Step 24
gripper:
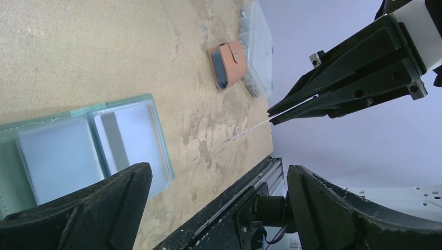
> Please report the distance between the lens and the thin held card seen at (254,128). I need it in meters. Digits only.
0.60
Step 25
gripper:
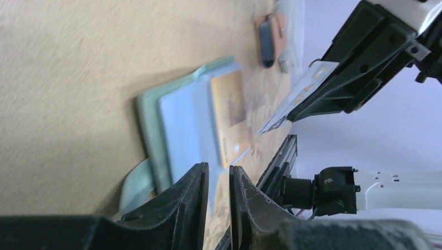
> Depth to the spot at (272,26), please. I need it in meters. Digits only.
0.36
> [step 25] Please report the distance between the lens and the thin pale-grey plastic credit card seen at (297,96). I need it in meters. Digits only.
0.23
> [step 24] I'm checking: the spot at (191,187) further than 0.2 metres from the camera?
Yes
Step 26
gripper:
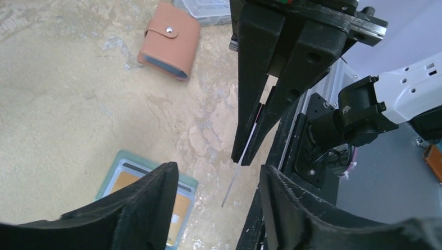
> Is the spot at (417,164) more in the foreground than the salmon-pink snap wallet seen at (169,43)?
No
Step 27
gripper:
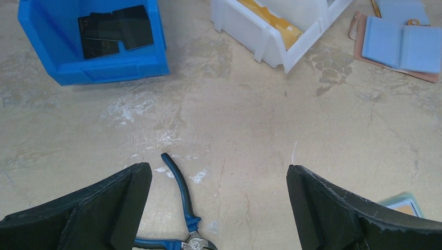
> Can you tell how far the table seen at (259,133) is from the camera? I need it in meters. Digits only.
0.37
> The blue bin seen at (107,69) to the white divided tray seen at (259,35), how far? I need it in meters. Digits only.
0.22
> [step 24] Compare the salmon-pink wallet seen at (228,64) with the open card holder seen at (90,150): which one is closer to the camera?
open card holder
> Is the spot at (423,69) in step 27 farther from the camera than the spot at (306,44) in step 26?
Yes
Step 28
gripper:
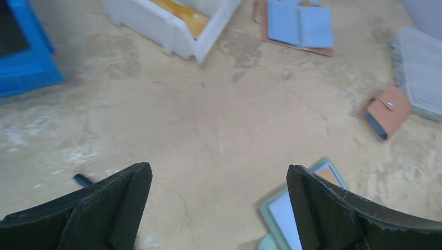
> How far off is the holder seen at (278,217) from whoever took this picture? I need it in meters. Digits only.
0.34
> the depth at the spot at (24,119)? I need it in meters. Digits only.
0.31
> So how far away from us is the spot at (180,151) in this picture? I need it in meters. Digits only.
0.35
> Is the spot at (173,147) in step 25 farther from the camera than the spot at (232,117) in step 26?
No
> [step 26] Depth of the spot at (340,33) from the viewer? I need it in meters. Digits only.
0.11
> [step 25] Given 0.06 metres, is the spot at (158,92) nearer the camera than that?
No
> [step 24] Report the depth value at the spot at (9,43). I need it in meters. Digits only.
0.17
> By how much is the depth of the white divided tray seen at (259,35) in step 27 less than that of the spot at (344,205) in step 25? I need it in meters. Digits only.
0.07
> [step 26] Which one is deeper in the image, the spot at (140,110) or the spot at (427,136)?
spot at (427,136)
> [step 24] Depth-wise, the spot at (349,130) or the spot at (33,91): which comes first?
spot at (33,91)
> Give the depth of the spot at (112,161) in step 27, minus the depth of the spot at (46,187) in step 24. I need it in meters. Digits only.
0.19
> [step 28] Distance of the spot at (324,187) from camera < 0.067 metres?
No
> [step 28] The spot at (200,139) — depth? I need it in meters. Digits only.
0.36
